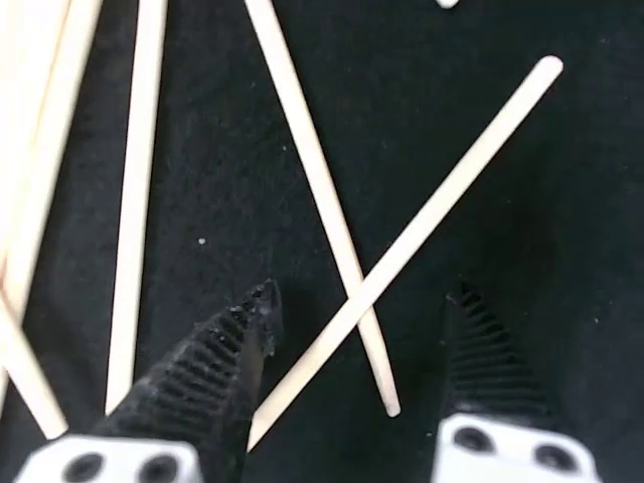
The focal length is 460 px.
Depth of pixel column 641, row 191 from the viewer?
A: 652 millimeters
B: 141 millimeters
C: 66 millimeters
D: 303 millimeters
Answer: B
Find the depth of pixel column 75, row 397.
A: 123 millimeters
B: 37 millimeters
C: 68 millimeters
Answer: A
Where along the depth axis is pixel column 396, row 246, counting from the camera?
A: 28 millimeters
B: 130 millimeters
C: 61 millimeters
D: 281 millimeters
Answer: B
Work out whether pixel column 364, row 400 or pixel column 82, row 106 is the more distant one.
A: pixel column 364, row 400
B: pixel column 82, row 106
Answer: A
Tell me if pixel column 176, row 359 is nearer to the camera than 190 millimeters.
A: No
B: Yes
Answer: B
From where this photo was taken, how far away is pixel column 534, row 131?
A: 218 millimeters
B: 131 millimeters
Answer: B
